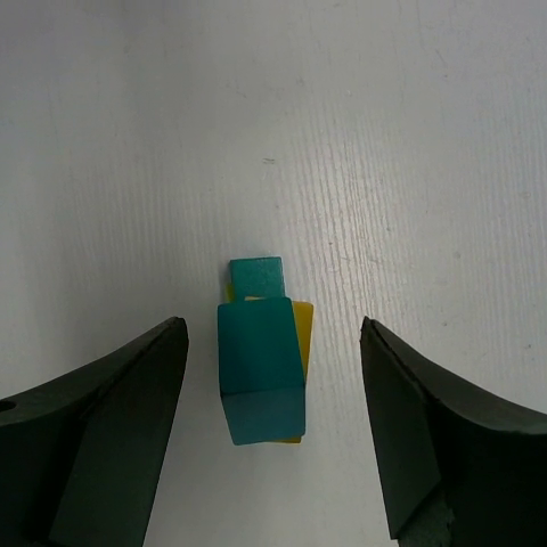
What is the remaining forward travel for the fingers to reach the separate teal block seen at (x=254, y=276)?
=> 0.056 m
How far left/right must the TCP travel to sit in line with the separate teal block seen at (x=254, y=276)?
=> left: 0.012 m
